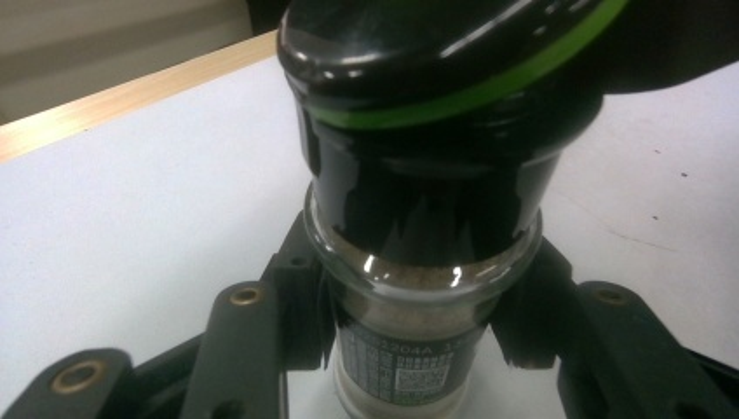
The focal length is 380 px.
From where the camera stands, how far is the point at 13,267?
0.508 feet

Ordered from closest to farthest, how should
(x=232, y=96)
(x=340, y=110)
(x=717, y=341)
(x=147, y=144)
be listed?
(x=340, y=110), (x=717, y=341), (x=147, y=144), (x=232, y=96)

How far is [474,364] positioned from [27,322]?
16.1 cm

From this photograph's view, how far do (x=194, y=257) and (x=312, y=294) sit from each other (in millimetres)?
109

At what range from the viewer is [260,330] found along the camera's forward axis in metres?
0.057

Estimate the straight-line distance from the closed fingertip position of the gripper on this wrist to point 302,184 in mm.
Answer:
95

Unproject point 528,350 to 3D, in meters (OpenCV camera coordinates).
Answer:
(0.031, 0.027, 0.073)

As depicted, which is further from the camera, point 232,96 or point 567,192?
point 232,96

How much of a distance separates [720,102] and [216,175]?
0.338 m

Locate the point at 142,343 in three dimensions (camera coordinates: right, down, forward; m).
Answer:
(-0.079, 0.046, 0.131)

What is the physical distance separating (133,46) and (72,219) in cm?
135.6

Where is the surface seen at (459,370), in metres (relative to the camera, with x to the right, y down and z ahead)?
(0.019, 0.034, 0.079)

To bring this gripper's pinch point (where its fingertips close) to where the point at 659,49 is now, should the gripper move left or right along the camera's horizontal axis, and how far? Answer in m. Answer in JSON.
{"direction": "right", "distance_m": 0.028}

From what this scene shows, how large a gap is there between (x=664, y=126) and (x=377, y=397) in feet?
0.856

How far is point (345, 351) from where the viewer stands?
0.272 ft

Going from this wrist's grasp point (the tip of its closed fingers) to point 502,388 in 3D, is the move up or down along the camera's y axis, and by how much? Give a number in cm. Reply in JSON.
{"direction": "down", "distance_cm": 5.0}

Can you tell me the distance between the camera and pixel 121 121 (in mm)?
242

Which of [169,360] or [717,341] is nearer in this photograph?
[169,360]

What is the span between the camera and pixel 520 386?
120mm

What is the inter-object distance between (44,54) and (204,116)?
121.1 centimetres

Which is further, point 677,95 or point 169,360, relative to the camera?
point 677,95

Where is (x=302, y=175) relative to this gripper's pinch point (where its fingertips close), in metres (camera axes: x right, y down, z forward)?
(-0.045, -0.026, 0.087)

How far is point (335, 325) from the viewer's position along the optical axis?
80 mm

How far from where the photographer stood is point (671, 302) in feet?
0.471

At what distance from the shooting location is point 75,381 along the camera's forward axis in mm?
50

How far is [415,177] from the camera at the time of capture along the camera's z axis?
4.6cm

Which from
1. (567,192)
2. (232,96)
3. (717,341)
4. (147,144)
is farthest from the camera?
(232,96)
